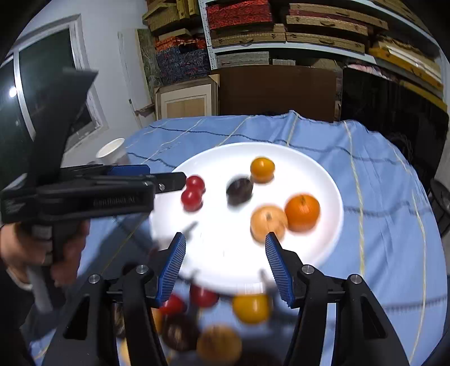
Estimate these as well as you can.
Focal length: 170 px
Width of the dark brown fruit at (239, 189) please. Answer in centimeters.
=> Approximately 3.6 centimeters.
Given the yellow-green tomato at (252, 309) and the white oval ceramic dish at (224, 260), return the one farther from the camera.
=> The white oval ceramic dish, it's more distant.
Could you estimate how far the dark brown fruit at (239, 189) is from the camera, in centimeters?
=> Its depth is about 23.6 centimeters.
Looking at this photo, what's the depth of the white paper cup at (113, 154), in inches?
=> Somewhere near 11.7 inches.
